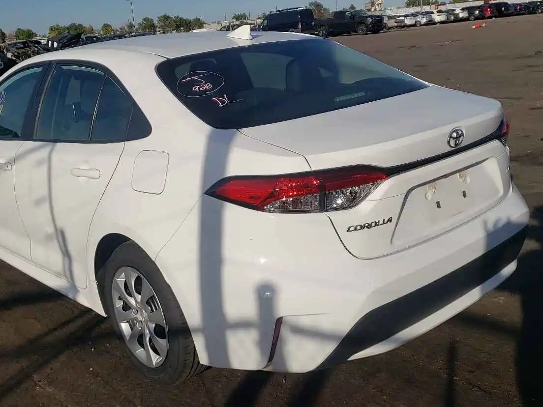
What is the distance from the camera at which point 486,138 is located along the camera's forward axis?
9.69 feet

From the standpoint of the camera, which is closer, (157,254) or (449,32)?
(157,254)

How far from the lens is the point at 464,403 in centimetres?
286

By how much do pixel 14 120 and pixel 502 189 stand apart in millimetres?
3043

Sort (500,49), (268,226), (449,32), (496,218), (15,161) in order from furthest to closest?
(449,32), (500,49), (15,161), (496,218), (268,226)

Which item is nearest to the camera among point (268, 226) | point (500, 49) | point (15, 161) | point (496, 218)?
point (268, 226)

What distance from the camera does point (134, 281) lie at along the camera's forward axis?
3048 mm

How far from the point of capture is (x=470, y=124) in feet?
9.24

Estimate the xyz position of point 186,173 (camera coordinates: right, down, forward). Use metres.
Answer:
(-0.37, -0.13, 2.66)

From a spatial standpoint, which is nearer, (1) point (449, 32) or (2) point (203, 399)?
(2) point (203, 399)

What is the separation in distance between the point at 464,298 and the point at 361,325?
0.69 meters

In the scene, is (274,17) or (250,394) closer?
(250,394)

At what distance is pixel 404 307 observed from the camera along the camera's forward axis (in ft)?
8.50

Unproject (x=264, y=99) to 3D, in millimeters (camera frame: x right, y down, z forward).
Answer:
(-33, -509, 3012)

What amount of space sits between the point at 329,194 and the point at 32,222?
2.16 metres

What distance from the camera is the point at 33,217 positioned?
12.2 ft

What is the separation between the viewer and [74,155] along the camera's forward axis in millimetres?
3304

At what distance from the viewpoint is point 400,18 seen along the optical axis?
56962 mm

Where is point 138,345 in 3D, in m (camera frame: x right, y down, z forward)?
(-0.70, 0.74, 3.21)

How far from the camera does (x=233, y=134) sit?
2.66 meters

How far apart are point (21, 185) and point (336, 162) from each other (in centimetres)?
224

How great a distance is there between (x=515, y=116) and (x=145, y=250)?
757 centimetres

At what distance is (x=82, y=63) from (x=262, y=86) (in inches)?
43.6
